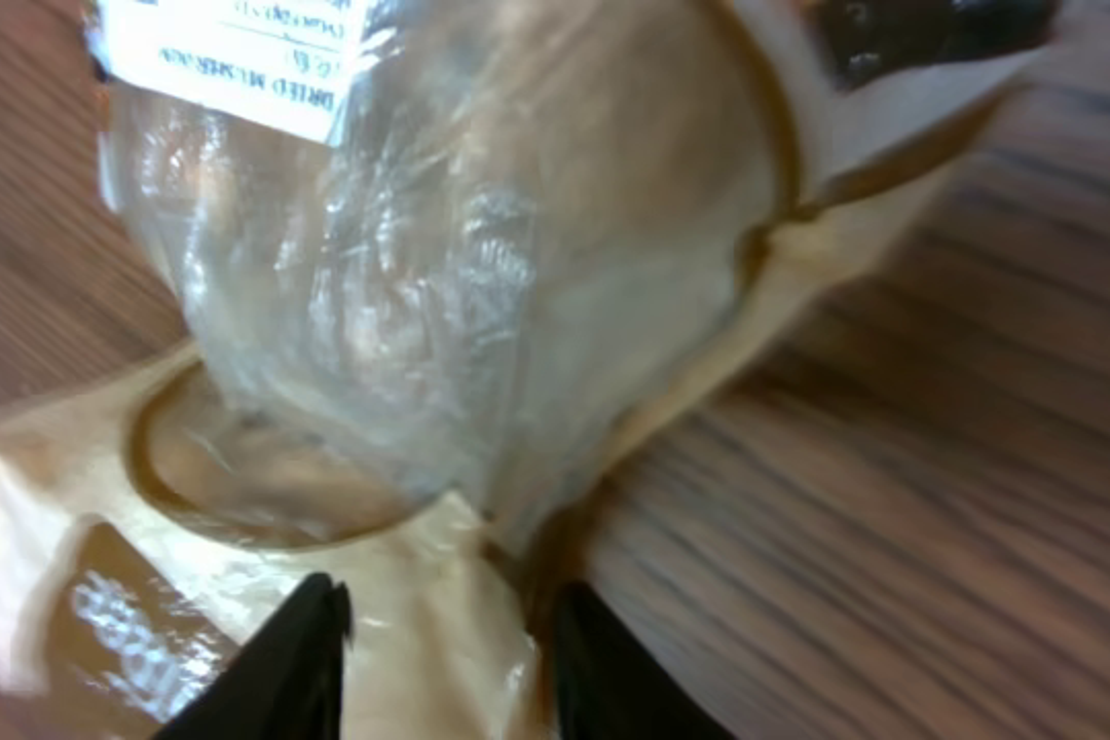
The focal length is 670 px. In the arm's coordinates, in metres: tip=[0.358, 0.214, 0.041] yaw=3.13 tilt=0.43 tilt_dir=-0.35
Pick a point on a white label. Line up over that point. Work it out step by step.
White label: at (198, 38)
Going straight down, the gripper lands at: (543, 496)
Offset right in the image ~ -0.045 m
Offset up in the image ~ 0.078 m
Image right, in the arm's axes = (cos(yaw), sin(yaw)) = (cos(3.13), sin(3.13)) = (-1.000, 0.012)
Image up, in the arm's axes = (-sin(yaw), cos(yaw)) = (-0.012, -1.000)
Move = offset right * image right + offset up * image up = -0.045 * (-1.000, 0.012) + 0.078 * (-0.012, -1.000) = (0.044, -0.079) m
Goal = tip + move = (0.358, 0.214) + (0.044, -0.079) = (0.402, 0.135) m
Length of the move = sqrt(0.044**2 + (-0.079)**2) = 0.090 m
Lined up already (within 0.02 m)? 0.090 >= 0.02, so no
